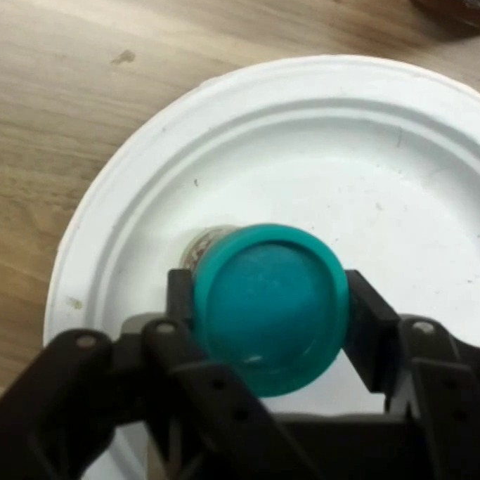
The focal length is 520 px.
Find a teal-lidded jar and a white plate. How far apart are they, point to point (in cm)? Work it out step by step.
Teal-lidded jar: at (270, 278), depth ≈ 15.5 cm
White plate: at (351, 148), depth ≈ 20.6 cm
Offset across the image ≈ 6.3 cm
Depth offset = 20.6 − 15.5 = 5.1 cm
Straight-line distance = √(offset across the image² + depth offset²) = √(6.3² + 5.1²) = 8.1 cm
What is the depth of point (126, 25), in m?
0.204
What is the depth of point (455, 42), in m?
0.210
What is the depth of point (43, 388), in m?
0.101
